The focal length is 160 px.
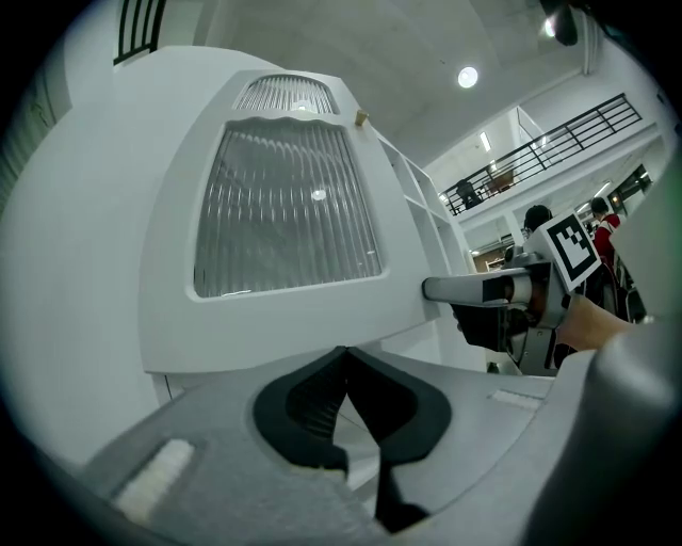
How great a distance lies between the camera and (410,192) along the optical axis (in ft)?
1.96

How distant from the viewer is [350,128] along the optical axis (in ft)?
0.71

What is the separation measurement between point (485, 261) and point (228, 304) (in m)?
5.90

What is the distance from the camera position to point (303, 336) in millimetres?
120

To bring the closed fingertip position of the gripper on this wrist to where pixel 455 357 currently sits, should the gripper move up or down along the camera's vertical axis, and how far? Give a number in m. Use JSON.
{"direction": "down", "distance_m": 0.425}

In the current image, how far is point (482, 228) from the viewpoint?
10.474ft

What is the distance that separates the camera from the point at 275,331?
0.11m

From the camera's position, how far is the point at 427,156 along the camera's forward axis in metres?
3.73

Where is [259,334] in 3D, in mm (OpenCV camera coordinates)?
(-62, 48, 109)

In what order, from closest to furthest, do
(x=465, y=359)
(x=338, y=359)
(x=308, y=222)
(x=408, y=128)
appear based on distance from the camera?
1. (x=338, y=359)
2. (x=308, y=222)
3. (x=465, y=359)
4. (x=408, y=128)

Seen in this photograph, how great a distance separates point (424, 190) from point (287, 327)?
998 mm

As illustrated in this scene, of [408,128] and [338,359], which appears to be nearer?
[338,359]

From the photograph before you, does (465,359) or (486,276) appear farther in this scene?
(465,359)

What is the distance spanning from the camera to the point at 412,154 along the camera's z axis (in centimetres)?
374.7

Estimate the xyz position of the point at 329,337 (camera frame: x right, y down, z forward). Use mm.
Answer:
(-10, 55, 127)

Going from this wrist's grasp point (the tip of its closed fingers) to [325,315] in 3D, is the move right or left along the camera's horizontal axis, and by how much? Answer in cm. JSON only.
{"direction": "left", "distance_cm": 2.2}

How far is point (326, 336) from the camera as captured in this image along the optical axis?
12.6cm

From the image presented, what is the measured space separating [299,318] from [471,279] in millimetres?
152

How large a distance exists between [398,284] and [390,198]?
0.11 metres

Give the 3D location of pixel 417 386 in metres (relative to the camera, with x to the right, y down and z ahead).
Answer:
(0.033, 0.051, 0.058)

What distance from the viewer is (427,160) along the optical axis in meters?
3.83

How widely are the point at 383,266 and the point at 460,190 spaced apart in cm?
506.0

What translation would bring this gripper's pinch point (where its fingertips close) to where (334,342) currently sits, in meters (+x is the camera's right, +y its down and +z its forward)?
(-0.015, 0.006, 0.017)

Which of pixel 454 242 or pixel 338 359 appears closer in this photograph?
pixel 338 359

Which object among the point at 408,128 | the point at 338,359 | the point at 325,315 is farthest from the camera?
the point at 408,128

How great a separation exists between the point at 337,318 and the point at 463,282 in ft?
0.39

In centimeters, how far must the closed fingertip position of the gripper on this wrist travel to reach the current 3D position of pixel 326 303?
4.1
